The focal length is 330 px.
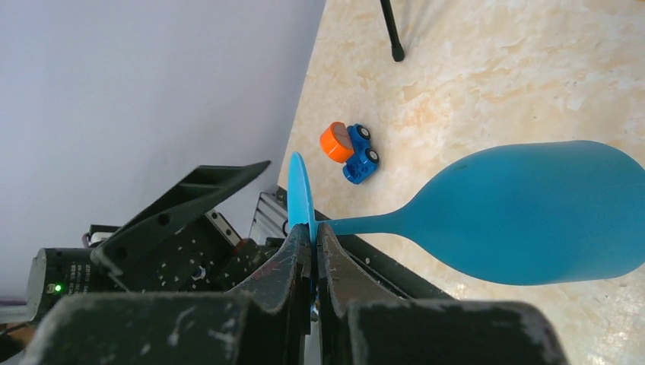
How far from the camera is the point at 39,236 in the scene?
0.613 m

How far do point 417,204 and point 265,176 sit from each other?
0.689 m

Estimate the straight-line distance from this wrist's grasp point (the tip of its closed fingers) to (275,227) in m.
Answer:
0.623

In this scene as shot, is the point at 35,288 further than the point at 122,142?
No

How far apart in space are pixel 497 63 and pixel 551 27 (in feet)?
0.200

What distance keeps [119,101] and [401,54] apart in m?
0.522

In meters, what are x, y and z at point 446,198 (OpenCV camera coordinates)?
(0.063, 0.007, 0.168)

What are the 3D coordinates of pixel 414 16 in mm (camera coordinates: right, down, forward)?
(143, -264, 512)

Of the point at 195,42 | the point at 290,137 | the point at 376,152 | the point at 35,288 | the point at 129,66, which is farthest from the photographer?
the point at 290,137

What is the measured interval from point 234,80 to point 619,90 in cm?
65.0

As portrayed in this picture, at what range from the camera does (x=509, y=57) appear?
0.383 m

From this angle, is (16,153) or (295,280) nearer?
(295,280)

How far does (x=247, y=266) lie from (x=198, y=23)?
22.43 inches

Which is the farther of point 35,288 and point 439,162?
point 439,162

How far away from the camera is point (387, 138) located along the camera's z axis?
1.715 feet

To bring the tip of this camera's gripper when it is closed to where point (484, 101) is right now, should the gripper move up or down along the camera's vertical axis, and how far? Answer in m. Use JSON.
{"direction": "up", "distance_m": 0.123}

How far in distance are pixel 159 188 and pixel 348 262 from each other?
705 mm

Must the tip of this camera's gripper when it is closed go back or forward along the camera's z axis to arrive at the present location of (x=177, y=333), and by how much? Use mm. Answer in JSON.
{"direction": "back", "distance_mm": 118}

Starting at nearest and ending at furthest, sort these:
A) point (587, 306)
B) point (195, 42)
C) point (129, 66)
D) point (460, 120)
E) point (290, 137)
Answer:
point (587, 306), point (460, 120), point (129, 66), point (195, 42), point (290, 137)

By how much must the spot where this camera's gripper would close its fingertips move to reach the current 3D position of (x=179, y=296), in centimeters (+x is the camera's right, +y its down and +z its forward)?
(-1.1, -0.9, -11.5)

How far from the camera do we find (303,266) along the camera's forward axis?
95 mm

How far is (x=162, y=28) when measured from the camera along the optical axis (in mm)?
625

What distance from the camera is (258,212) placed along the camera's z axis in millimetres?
841

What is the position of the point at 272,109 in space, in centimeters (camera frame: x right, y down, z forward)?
(-12.1, -18.1, 79.4)

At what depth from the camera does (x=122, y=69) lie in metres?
0.608

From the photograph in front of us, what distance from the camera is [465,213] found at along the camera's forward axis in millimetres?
163

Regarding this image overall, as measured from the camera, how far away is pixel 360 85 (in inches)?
23.33
